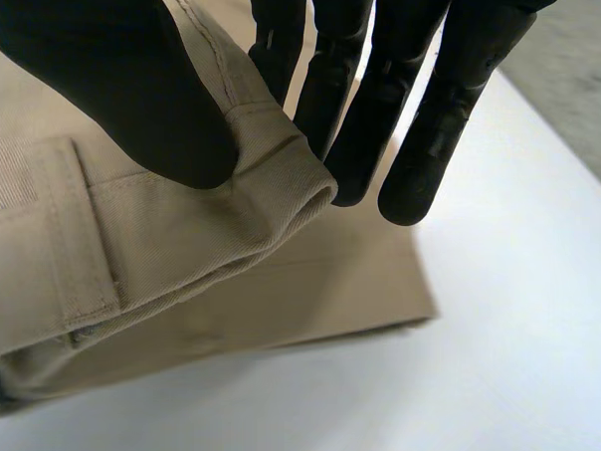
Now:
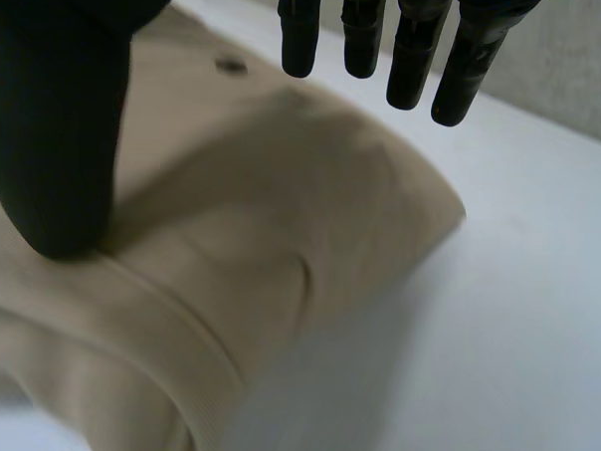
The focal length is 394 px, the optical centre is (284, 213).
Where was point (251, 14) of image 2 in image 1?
out of view
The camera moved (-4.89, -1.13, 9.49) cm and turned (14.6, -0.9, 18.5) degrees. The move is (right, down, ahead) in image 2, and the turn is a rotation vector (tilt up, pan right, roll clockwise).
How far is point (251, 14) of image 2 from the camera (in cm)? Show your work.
Same point in image 1: out of view, so can't triangulate
Depth by eye: about 72.5 cm
